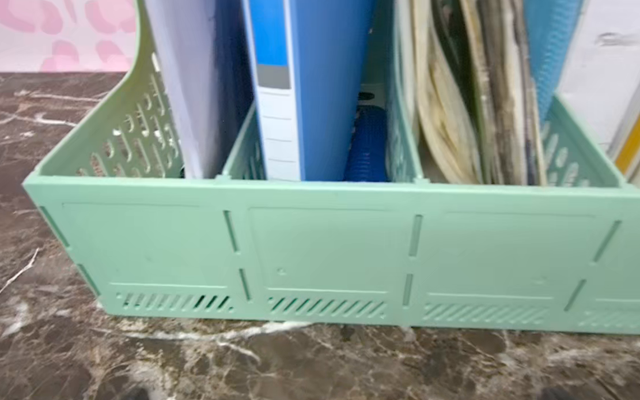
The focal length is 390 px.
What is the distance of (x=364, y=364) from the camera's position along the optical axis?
0.197 meters

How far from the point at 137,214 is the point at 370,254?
4.02 inches

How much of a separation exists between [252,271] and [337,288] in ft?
0.139

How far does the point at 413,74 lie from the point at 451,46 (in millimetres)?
21

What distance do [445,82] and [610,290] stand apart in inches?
4.78

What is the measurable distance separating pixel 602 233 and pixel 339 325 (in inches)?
5.18

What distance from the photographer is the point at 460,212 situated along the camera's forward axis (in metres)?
0.154

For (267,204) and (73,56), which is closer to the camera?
(267,204)

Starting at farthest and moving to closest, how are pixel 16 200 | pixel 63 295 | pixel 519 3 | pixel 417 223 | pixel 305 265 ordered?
1. pixel 16 200
2. pixel 63 295
3. pixel 305 265
4. pixel 417 223
5. pixel 519 3

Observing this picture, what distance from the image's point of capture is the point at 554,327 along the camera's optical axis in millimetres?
198

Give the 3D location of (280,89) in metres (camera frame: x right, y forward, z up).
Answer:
(-0.015, 0.155, 0.041)

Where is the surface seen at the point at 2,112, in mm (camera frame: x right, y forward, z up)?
(-308, 395, 81)

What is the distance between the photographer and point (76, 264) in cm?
19.7

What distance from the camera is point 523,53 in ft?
0.460

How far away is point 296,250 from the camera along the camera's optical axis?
0.178m

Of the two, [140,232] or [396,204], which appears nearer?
[396,204]

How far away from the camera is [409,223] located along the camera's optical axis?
16.1 centimetres

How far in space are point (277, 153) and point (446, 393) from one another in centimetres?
13.3

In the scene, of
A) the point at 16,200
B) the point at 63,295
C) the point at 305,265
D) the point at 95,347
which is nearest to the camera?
the point at 305,265

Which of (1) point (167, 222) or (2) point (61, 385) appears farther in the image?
(2) point (61, 385)

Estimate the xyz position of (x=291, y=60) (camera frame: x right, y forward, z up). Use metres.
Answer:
(-0.010, 0.147, 0.050)

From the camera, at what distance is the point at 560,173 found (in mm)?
195

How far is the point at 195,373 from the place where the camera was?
19.9 cm
